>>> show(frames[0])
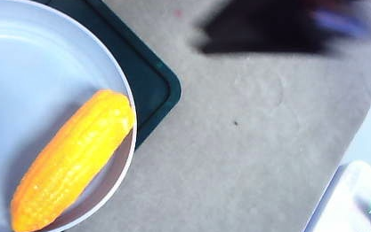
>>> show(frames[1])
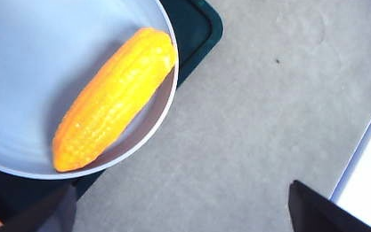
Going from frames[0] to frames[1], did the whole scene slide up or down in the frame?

up

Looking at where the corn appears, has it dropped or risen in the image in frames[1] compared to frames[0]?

risen

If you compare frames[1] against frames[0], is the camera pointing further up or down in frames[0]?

up

